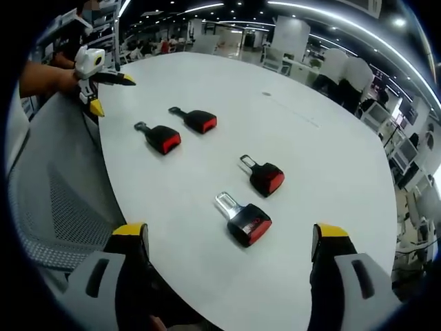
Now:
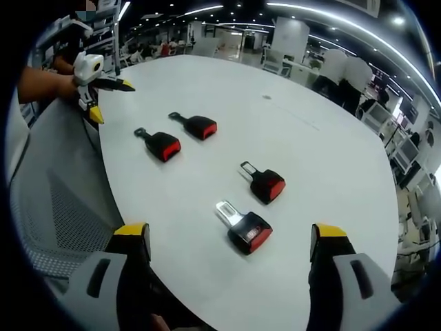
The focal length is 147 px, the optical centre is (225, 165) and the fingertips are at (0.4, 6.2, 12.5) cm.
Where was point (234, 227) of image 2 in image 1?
[233, 219]
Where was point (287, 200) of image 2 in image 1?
[287, 193]
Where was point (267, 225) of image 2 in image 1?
[267, 217]
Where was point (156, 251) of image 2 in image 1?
[155, 246]
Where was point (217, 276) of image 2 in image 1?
[216, 269]
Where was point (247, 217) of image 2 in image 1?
[247, 209]
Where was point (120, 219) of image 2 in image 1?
[120, 214]
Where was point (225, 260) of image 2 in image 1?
[225, 253]
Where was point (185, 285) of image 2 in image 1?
[184, 280]
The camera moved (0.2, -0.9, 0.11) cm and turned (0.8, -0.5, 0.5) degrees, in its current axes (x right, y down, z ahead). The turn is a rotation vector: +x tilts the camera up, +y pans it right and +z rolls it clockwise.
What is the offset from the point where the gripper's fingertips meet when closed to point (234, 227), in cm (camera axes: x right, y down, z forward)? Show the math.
Same point in image 1: (233, 219)
Lens distortion: small
Corrected for the turn = (233, 219) rotated by (-0.8, 0.5, -0.5) degrees = (235, 221)
Parallax in y = 221 - 227 = -6 px, too small to triangulate
Depth by eye ≈ 19.1 cm
Right of the camera ≈ 1.3 cm
Down from the camera ≈ 8.6 cm
From the fingertips = (right, down, depth) - fingertips = (1.3, 8.6, 19.1) - (0.4, 6.2, 12.5) = (0.9, 2.4, 6.6) cm
Between the fingers? no
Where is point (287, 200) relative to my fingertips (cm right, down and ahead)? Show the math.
Same point in image 1: (287, 193)
Lens distortion: small
Corrected for the turn = (287, 193) rotated by (-0.8, 0.5, -0.5) degrees = (289, 195)
Parallax in y = 195 - 200 = -5 px, too small to triangulate
Depth by eye ≈ 25.3 cm
Right of the camera ≈ 11.8 cm
Down from the camera ≈ 6.6 cm
From the fingertips = (right, down, depth) - fingertips = (11.8, 6.6, 25.3) - (0.4, 6.2, 12.5) = (11.4, 0.4, 12.8) cm
Between the fingers? no
